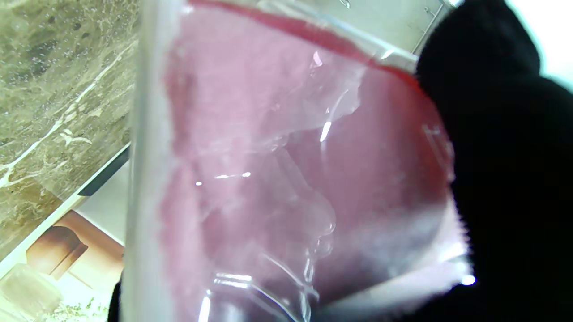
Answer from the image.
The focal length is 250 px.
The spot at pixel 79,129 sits 10.7 in from the camera.
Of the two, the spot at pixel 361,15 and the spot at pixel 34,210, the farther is the spot at pixel 361,15.
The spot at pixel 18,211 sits 11.3 in from the camera.
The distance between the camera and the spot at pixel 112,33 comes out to 8.1 in.
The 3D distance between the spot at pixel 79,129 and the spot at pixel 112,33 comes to 5.0 in.
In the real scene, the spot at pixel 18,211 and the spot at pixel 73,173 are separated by 2.8 in, point to point.
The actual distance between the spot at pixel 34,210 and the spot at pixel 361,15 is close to 37.3 in.
